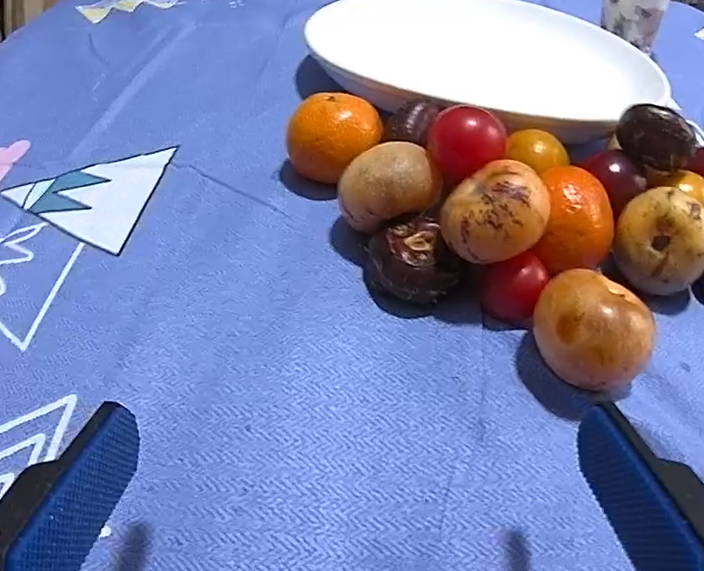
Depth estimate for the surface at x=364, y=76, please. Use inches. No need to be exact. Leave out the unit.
11

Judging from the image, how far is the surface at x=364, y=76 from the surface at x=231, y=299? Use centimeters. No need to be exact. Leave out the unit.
14

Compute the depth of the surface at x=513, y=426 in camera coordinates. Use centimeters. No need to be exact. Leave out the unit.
17

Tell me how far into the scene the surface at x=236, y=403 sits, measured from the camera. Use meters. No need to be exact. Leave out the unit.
0.17

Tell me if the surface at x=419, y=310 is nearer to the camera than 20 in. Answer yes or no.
yes

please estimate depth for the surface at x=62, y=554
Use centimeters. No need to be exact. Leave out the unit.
7

